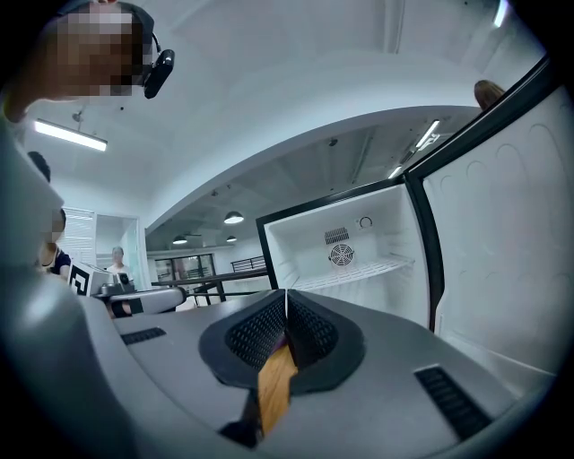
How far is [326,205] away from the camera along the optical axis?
31.4 cm

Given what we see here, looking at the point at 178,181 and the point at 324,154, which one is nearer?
the point at 178,181

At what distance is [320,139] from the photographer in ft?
4.25

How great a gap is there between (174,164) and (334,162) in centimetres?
380.6

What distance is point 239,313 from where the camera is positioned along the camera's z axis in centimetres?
6.9

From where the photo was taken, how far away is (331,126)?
1.14 m

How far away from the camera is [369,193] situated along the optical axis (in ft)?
0.95

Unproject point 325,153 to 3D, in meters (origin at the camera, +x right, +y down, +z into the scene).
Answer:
(0.924, -1.766, 3.026)

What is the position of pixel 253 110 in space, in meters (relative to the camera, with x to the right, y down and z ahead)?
(-0.448, -1.528, 1.453)

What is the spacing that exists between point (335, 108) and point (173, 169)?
2.69 metres

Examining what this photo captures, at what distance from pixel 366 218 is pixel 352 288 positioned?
0.28 metres

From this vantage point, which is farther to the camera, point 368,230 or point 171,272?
point 171,272

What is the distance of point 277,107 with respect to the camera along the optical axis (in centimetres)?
134.0

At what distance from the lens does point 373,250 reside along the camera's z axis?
0.46 metres

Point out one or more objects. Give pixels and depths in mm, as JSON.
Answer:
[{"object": "fridge", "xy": [354, 256], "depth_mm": 471}]

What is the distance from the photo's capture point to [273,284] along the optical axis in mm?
338

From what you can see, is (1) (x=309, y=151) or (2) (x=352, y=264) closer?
(2) (x=352, y=264)

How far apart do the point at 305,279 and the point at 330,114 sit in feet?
5.00
